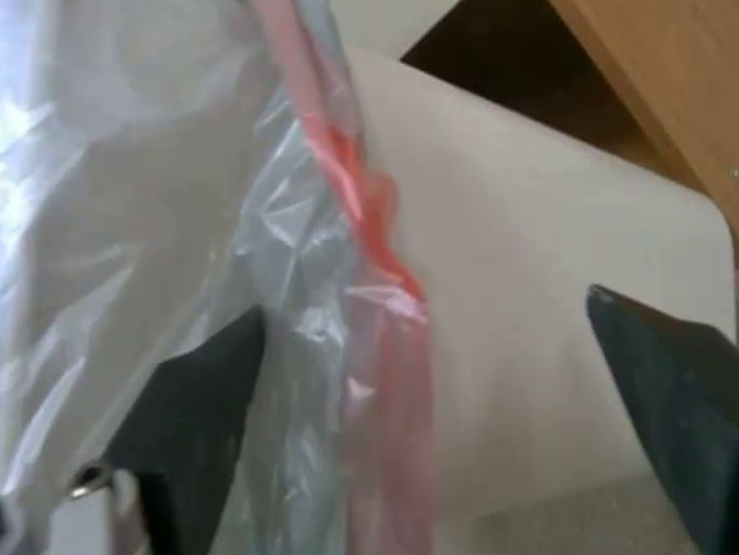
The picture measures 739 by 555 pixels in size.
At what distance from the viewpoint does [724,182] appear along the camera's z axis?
1.200 feet

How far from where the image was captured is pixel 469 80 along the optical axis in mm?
764

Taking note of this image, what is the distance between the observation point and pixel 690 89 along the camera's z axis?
13.87 inches

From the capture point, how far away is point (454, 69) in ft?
2.477

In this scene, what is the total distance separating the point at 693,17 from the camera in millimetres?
363

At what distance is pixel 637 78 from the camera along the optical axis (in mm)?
322

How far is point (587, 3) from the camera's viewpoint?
11.86 inches

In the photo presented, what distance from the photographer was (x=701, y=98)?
360mm
